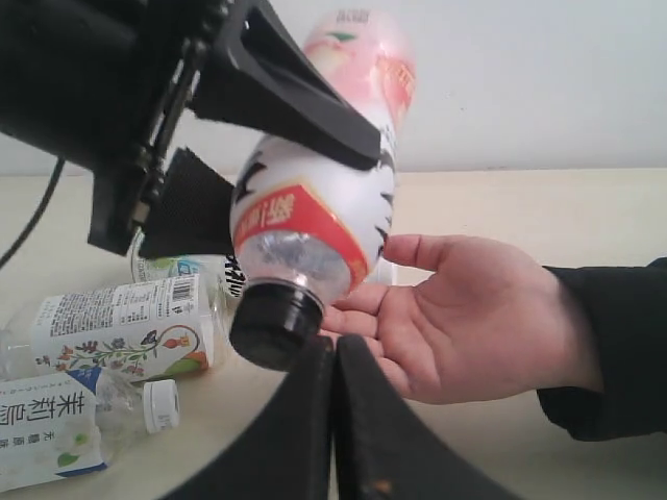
What is the remaining forward travel for the fingers to reach the pink bottle at x=314, y=208? I need it in millimeters. No need to be exact. Number only. -> 50
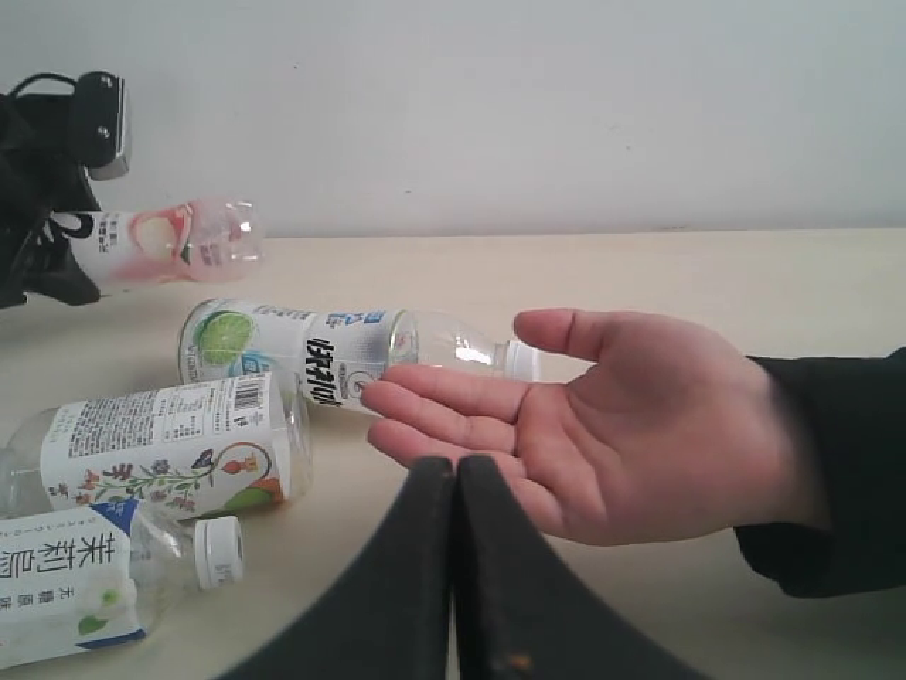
What is the remaining forward travel for the fingers to reach the dark sleeve at x=835, y=469? I need it in millimeters. No need to be exact. Number only. -> 82
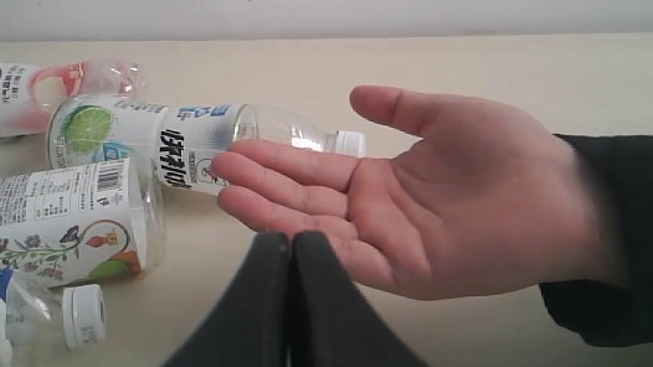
What is the remaining forward travel for the fingers to reach the black-capped red-pink bottle at x=5, y=96? I need it in millimeters. No need to be exact. Number only. -> 350
